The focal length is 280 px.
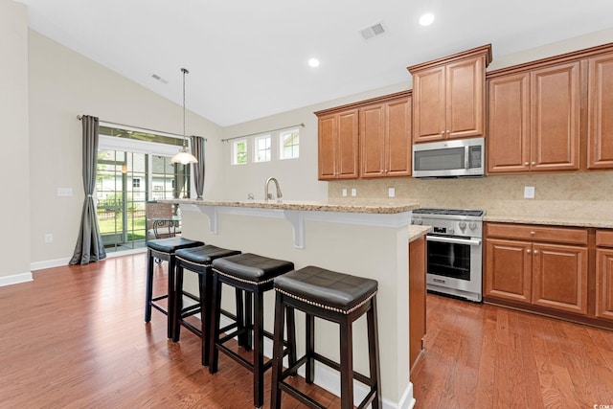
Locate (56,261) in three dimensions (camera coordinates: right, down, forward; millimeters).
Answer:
(-4028, 909, 4434)

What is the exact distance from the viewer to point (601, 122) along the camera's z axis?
249 centimetres

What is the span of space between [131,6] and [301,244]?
3.88m

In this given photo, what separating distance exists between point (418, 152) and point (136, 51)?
4523 mm

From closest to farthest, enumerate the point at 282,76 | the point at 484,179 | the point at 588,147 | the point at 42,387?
1. the point at 42,387
2. the point at 588,147
3. the point at 484,179
4. the point at 282,76

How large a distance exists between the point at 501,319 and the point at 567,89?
2.26 m

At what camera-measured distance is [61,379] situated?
5.93 feet

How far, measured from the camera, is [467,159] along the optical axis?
3.03m

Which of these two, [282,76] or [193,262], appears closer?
[193,262]

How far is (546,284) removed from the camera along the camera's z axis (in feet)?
8.46

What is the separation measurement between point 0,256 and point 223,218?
344 cm

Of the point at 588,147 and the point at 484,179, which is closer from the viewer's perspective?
the point at 588,147

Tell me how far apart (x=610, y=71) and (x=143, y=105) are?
6595 mm

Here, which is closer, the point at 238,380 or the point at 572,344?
the point at 238,380

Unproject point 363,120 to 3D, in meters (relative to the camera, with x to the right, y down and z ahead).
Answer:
(0.81, -1.19, 3.90)

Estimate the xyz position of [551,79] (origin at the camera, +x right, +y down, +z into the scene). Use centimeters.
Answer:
(237, -121, 267)

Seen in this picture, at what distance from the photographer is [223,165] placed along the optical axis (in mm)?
6688

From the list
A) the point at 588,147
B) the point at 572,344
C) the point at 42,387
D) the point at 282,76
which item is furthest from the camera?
the point at 282,76

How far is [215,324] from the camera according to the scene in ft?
6.05

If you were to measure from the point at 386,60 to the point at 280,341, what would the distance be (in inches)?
140

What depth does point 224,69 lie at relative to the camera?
4.41 meters

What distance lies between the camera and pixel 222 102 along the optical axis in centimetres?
548

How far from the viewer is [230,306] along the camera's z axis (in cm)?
238
